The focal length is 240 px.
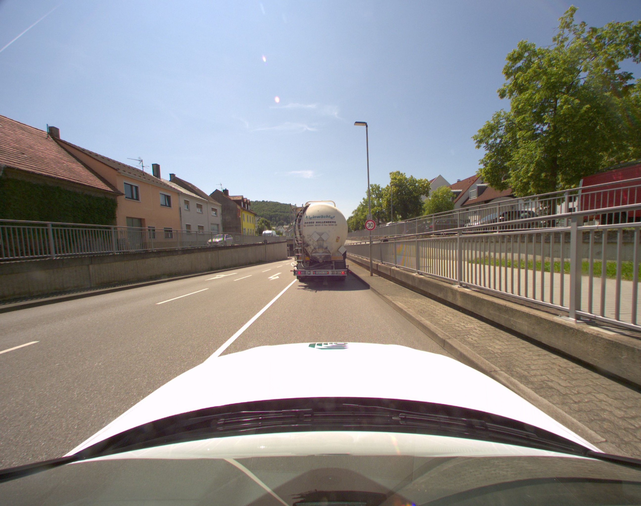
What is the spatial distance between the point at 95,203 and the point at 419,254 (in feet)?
71.6

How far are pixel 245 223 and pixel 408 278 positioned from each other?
169 ft

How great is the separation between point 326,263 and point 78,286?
32.5 feet

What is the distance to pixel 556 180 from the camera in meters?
12.4

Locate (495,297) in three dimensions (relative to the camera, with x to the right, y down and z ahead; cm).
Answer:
(299, 80, 421)

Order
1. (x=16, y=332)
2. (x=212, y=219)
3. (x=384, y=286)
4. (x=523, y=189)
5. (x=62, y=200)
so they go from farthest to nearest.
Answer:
(x=212, y=219) > (x=62, y=200) > (x=523, y=189) > (x=384, y=286) > (x=16, y=332)

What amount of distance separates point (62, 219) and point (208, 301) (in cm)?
1486

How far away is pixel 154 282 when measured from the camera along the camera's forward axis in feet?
39.6

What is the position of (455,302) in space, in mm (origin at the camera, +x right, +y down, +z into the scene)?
(2834, 1081, 5207)

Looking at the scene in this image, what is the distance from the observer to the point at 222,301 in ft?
24.9

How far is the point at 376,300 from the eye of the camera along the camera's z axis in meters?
7.38

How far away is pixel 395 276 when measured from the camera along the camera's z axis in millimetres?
9615

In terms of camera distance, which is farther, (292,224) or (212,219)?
(212,219)

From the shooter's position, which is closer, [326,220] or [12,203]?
[326,220]

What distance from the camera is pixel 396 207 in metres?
27.0

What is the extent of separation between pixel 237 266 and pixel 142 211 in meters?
9.81

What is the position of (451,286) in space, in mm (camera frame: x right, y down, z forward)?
(2878, 789, 5466)

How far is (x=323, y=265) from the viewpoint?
35.6 ft

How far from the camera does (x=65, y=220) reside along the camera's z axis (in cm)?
1504

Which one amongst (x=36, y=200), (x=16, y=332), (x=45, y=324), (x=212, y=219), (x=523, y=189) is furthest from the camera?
(x=212, y=219)

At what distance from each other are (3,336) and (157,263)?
1003 centimetres

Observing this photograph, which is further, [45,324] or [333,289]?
[333,289]

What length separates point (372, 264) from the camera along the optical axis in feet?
45.9
